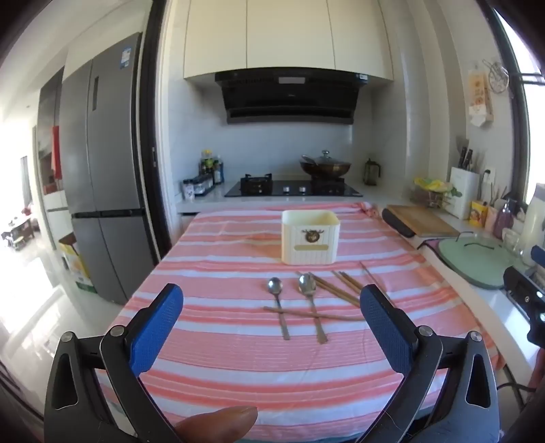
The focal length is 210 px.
depth of point [224, 292]
[meters] Looking through the camera, point [224, 292] is about 0.486 m away.
Which is nearer to us in this shot, point [309, 192] or point [358, 384]? Of the two, point [309, 192] and point [358, 384], the one nearest the camera is point [358, 384].
Checking: how far is point [395, 149] from my camera right now (meters)? Point [395, 149] is at a depth of 1.054 m.
depth of point [117, 113]
[meters] From the lens, point [117, 113] is about 0.782 m away.
Need to know the nearer one: point [301, 323] or point [298, 51]. For point [301, 323] versus point [298, 51], closer to the camera is point [301, 323].
